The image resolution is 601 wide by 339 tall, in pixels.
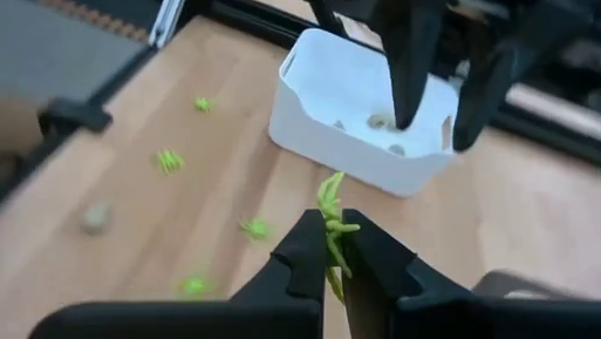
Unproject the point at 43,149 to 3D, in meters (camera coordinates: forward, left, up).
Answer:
(0.329, 0.226, 0.018)

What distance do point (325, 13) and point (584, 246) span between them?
43.3 cm

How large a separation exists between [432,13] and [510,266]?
0.322 meters

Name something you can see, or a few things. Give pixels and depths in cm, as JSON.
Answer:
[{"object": "lime-green spidery trinket", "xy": [332, 219], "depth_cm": 9.8}, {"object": "white tray", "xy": [364, 112], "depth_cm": 49.7}]

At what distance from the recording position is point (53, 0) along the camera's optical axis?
1932mm

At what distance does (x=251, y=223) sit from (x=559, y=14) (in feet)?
0.858

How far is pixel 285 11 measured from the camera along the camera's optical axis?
59.1cm

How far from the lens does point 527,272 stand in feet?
1.327

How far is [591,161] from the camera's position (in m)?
0.587

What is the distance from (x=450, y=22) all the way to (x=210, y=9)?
1.381 ft

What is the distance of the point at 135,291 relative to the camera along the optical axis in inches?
10.80

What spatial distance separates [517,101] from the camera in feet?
2.106

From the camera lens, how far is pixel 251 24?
54.7cm

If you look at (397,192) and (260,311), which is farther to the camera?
(397,192)

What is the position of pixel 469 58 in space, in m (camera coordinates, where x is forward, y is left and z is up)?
(0.225, -0.100, 0.066)

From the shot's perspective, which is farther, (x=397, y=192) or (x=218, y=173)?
(x=397, y=192)

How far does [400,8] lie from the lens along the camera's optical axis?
0.199 m

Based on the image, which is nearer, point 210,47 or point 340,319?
point 340,319
